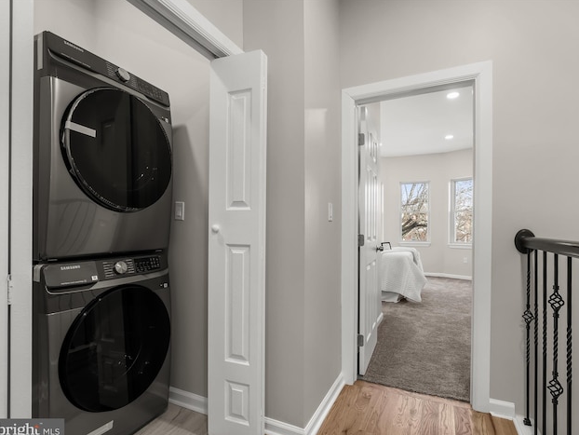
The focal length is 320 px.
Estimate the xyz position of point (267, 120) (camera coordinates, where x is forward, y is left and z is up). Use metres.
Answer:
(1.75, 0.12, 0.53)

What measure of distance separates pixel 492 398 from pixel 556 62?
1962 mm

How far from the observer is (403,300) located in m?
4.82

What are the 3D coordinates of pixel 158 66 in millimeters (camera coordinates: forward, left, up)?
(2124, 877, 1011)

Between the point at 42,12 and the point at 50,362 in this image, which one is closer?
the point at 50,362

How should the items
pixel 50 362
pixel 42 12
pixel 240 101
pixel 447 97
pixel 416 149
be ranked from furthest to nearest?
pixel 416 149
pixel 447 97
pixel 42 12
pixel 240 101
pixel 50 362

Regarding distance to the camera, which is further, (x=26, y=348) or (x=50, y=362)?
(x=50, y=362)

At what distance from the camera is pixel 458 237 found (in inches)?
280

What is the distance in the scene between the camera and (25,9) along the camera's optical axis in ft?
2.71

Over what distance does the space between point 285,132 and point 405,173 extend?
6564 millimetres

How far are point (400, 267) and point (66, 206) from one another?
4291 millimetres

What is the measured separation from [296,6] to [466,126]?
4.82 m

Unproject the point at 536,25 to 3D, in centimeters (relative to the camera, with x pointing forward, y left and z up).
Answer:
(180, -141, 109)

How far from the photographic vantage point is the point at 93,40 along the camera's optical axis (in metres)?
2.29

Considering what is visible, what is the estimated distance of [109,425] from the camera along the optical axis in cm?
153

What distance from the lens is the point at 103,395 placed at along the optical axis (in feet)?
4.90

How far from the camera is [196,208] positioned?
201 cm

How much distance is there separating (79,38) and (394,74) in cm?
219

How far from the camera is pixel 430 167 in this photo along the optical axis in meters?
7.38

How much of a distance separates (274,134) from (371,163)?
4.42ft

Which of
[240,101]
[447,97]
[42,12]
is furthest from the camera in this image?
[447,97]

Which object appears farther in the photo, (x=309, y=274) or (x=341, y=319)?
(x=341, y=319)

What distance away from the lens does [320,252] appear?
6.17 ft
